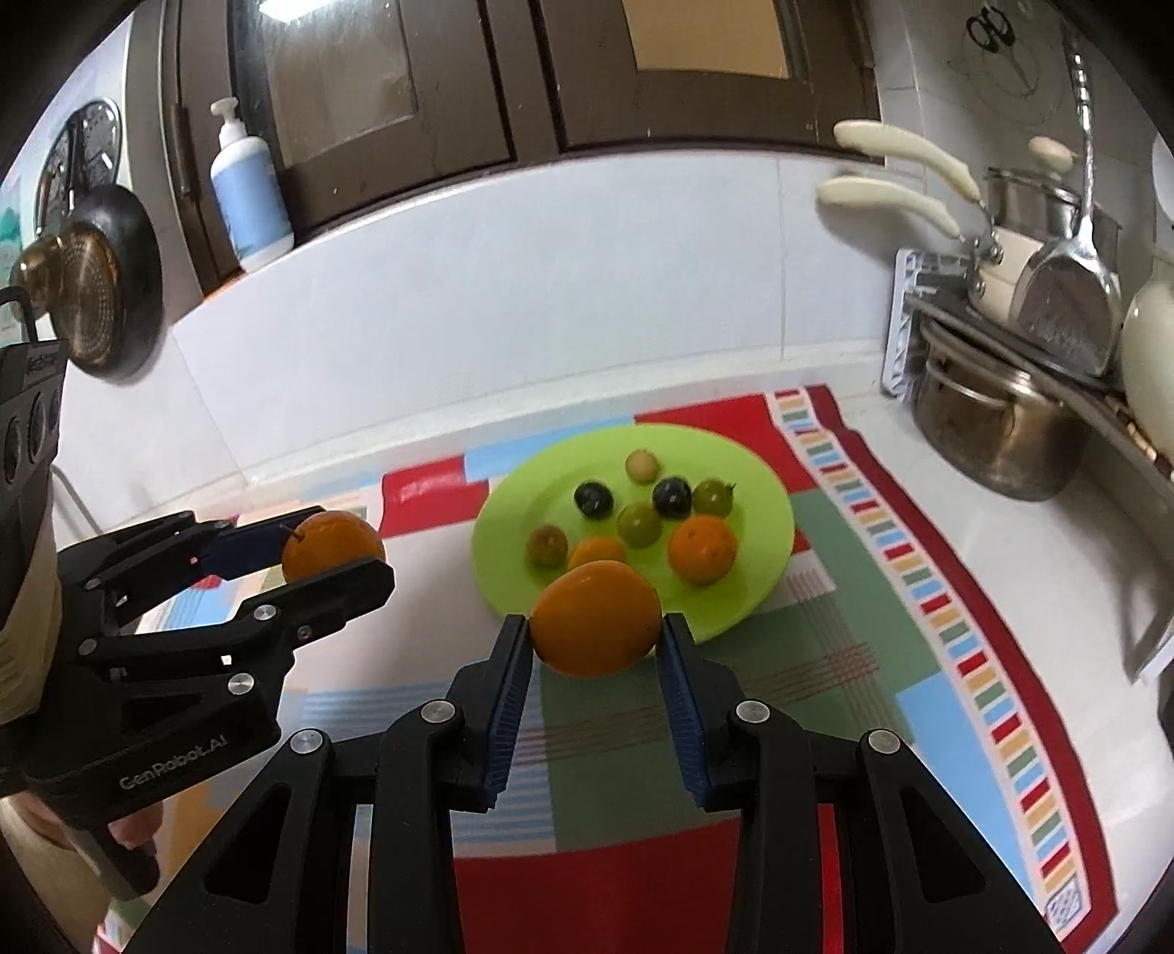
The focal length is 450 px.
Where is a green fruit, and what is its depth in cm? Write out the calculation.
Position in the image: (637, 525)
Opposite edges: (617, 525), (662, 525)
Span in the image = 662 - 617 = 45 px
Actual span ≈ 2.9 cm
Distance = focal length · actual span / span in the image = 450 · 2.9 / 45 = 29.0 cm
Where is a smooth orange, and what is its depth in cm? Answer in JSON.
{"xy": [596, 621], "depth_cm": 10.6}
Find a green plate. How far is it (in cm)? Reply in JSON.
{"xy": [536, 494], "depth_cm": 34.2}
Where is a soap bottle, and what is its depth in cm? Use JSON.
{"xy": [263, 240], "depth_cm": 26.2}
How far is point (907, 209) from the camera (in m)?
0.24
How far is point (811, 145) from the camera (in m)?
0.31
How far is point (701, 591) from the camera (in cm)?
25.4
